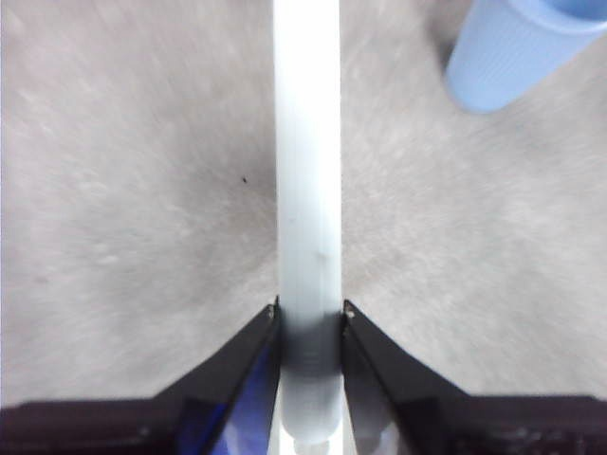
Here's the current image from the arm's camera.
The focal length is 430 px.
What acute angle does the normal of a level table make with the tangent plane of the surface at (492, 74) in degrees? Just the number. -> 7
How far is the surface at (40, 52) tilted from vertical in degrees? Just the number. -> 90
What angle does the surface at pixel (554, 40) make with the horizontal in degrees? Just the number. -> 84
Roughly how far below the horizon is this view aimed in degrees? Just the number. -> 74
